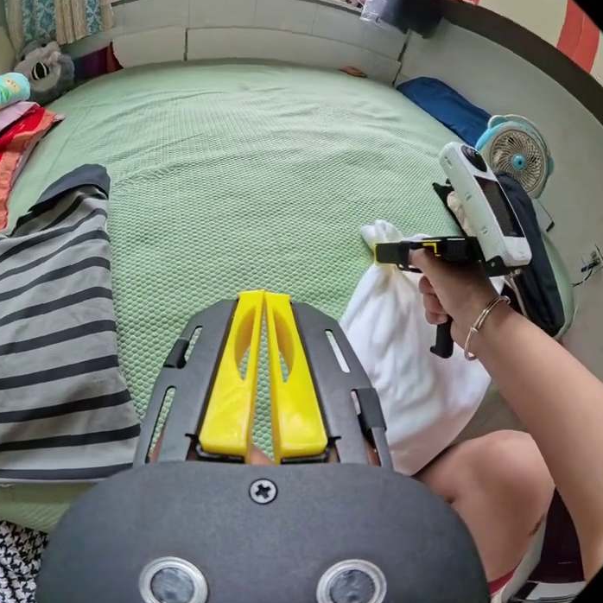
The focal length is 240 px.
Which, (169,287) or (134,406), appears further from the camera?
(169,287)

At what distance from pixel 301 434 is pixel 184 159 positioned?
51.8 centimetres

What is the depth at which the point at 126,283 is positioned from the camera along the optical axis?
270mm

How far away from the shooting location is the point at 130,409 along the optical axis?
20.3 cm

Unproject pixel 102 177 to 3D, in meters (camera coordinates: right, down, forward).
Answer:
(-0.294, -0.194, 0.258)

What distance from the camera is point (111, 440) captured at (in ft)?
0.595

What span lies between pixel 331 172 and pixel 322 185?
0.190 ft

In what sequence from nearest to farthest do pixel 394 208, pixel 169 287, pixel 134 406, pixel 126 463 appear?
pixel 126 463
pixel 134 406
pixel 169 287
pixel 394 208

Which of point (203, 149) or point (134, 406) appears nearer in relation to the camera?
point (134, 406)

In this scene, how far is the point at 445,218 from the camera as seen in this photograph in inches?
20.33

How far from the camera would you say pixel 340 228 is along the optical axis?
419 mm

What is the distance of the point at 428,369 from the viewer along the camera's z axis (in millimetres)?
330

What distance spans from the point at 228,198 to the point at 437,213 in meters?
0.470

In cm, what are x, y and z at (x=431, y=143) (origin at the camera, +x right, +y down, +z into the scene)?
(53.8, -61.9, 78.5)

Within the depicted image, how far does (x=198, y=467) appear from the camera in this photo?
0.047 meters

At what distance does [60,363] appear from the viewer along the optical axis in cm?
17.0

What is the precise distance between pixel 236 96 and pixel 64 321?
867mm

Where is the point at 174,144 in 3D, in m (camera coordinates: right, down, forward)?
(-0.269, -0.352, 0.422)

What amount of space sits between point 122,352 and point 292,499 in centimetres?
29.2

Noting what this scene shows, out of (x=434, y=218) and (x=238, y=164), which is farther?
(x=434, y=218)

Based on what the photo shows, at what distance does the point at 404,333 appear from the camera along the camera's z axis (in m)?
0.345

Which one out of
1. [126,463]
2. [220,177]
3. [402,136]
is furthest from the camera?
[402,136]

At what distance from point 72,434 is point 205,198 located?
396mm
